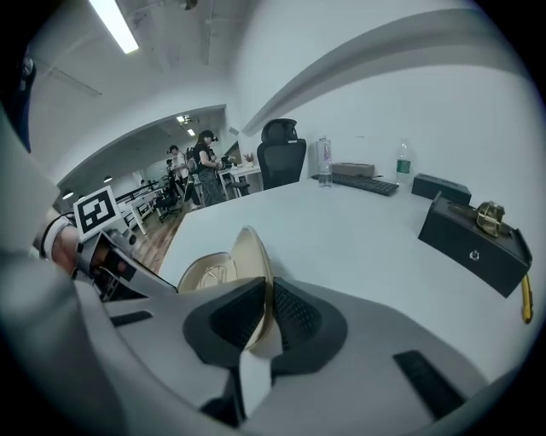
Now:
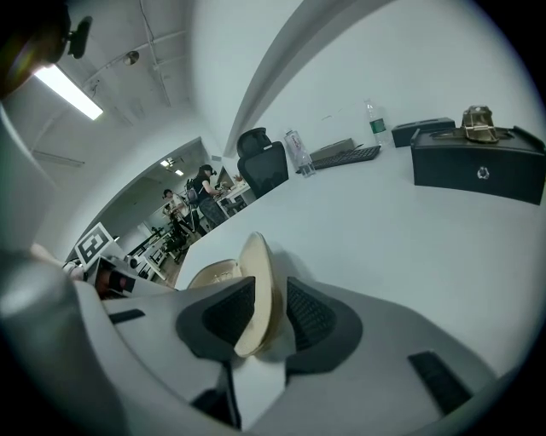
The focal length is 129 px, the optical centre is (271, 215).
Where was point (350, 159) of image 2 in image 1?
[367, 187]
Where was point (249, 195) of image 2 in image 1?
[256, 180]
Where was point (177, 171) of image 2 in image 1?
[189, 130]
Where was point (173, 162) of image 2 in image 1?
[189, 120]
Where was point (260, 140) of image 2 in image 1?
[287, 132]
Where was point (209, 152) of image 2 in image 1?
[228, 123]
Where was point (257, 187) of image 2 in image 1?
[268, 177]
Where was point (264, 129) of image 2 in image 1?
[294, 123]
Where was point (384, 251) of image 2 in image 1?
[379, 285]
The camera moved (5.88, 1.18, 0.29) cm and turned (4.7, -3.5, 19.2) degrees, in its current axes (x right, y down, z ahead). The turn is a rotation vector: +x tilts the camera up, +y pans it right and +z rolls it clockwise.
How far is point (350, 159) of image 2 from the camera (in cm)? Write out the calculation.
Match in image 1: (367, 187)
Lens distortion: too large to triangulate
Estimated depth ≈ 44.3 cm
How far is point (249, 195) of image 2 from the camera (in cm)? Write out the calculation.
Match in image 1: (256, 180)
Lens distortion: small
Corrected for the turn = (256, 180) rotated by (-4.7, 3.5, -19.2) degrees = (255, 197)
Parallax in x = 255 - 249 = 6 px, too small to triangulate
Estimated depth ≈ 273.4 cm
